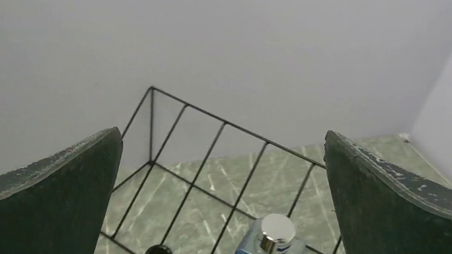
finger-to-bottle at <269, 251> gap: 233 millimetres
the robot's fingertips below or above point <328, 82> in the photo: below
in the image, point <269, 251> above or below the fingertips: below
